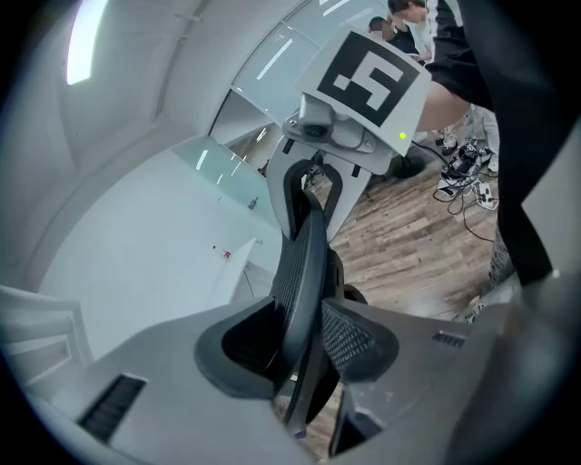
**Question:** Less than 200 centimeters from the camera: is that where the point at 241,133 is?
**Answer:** no

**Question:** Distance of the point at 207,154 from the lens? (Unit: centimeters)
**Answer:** 184.1 centimeters

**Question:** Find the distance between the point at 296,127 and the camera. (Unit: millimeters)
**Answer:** 105 millimeters

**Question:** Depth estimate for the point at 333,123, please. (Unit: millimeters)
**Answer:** 89 millimeters

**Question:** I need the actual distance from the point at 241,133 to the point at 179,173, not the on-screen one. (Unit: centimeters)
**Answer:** 221.5 centimeters

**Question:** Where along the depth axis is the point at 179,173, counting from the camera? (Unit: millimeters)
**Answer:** 1440 millimeters

